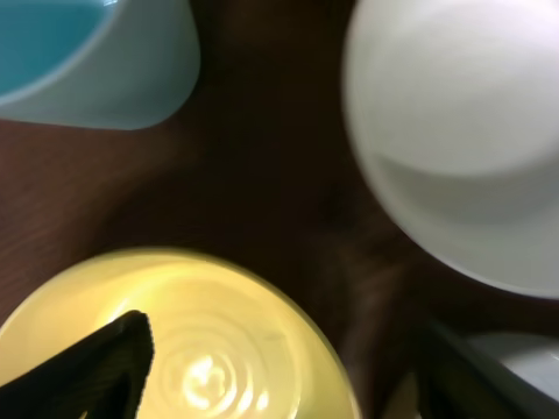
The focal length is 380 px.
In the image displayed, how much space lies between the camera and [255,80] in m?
0.152

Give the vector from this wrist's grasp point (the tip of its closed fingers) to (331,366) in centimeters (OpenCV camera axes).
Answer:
(2.1, 2.5, 4.9)

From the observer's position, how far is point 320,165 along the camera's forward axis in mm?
152

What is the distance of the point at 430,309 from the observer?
0.153m

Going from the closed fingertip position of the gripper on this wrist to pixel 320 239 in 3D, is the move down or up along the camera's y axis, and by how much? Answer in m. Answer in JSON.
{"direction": "up", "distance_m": 0.022}

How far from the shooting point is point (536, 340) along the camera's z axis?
151mm

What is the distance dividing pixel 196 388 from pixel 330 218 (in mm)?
90

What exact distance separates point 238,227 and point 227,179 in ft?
0.065

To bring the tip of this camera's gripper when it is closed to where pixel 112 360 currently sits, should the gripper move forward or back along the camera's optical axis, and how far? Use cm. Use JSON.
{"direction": "back", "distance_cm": 2.5}

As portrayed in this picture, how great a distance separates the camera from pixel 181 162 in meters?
0.154

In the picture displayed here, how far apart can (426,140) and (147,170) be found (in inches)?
4.46

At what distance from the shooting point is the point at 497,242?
150 millimetres

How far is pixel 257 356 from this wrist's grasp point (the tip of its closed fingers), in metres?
0.066

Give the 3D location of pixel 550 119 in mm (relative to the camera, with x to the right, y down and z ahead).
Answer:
(106, -35, 148)

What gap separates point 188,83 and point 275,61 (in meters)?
0.036

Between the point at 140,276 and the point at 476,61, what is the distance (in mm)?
158

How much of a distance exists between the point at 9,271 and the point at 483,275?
19.6cm

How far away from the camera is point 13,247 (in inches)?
6.20

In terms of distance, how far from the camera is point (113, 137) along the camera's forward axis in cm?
15.5

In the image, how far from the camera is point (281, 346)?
0.507ft

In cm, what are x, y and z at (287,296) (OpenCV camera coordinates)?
(0.3, 3.5, 15.3)

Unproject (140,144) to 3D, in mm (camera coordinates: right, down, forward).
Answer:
(-57, -27, 155)
